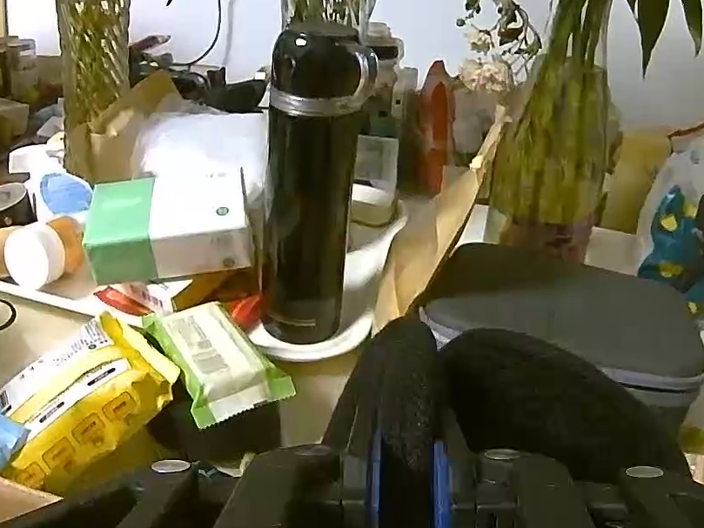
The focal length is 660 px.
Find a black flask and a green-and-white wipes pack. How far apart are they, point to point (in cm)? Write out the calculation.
Black flask: pixel (320, 66), depth ≈ 40.2 cm
Green-and-white wipes pack: pixel (229, 377), depth ≈ 38.0 cm
Offset in the image plane ≈ 20.1 cm
Depth offset = 40.2 − 38.0 = 2.2 cm
Straight-line distance = √(offset in the image plane² + depth offset²) = √(20.1² + 2.2²) = 20.2 cm
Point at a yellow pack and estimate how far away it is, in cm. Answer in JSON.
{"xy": [78, 400], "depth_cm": 34.8}
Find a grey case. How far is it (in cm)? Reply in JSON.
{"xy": [630, 325], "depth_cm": 44.4}
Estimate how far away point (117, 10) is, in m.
0.59
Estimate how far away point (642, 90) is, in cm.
98.8
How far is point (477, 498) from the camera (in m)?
0.09
